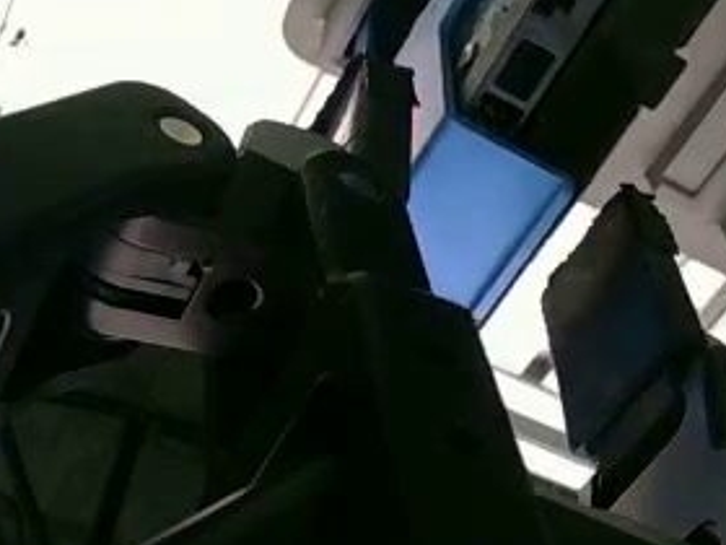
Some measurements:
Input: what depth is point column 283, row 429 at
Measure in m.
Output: ~0.096 m
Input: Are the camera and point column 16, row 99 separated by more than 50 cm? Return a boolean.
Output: false
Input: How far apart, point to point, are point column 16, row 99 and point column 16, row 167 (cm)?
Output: ~24.0 cm
